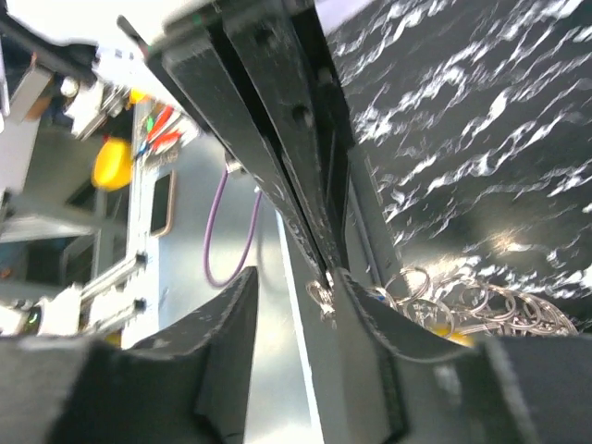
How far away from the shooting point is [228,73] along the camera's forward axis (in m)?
0.141

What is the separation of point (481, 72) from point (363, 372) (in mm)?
492

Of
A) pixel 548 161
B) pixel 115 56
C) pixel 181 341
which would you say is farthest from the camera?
pixel 115 56

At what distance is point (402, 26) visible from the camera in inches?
22.06

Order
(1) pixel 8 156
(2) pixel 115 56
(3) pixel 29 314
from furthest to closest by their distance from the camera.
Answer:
(1) pixel 8 156
(3) pixel 29 314
(2) pixel 115 56

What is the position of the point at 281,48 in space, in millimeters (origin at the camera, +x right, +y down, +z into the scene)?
(-7, -67, 135)

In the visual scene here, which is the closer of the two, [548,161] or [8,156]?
[548,161]

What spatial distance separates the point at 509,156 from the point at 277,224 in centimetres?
34.0

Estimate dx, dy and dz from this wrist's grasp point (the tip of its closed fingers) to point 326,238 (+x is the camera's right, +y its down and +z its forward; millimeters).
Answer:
(14, -14, 13)

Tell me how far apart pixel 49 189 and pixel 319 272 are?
10.355 feet

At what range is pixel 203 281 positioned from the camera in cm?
66.9

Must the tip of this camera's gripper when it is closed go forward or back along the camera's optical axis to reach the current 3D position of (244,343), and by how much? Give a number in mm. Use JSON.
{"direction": "back", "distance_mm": 39}

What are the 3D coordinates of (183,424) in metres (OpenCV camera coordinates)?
(-0.020, 0.034, 0.061)

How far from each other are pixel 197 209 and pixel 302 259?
30.9 centimetres

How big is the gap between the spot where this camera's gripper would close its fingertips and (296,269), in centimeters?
39.5

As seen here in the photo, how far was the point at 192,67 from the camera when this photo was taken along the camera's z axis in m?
0.139

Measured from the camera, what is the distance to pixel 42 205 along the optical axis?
6.892 feet

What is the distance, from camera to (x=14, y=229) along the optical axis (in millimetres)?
2117

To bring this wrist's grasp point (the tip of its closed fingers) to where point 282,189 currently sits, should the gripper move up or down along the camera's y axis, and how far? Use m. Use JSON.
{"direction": "up", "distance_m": 0.036}

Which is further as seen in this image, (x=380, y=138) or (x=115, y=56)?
(x=380, y=138)

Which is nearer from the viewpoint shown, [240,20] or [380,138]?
[240,20]

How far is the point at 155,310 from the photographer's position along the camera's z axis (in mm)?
731

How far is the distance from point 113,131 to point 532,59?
4.833 feet

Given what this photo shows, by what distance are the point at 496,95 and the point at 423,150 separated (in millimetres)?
105

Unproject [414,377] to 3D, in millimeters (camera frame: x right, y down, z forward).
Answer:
(15, 20, 48)

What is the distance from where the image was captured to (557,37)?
1.363 feet

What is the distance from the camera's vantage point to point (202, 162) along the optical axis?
0.785 m
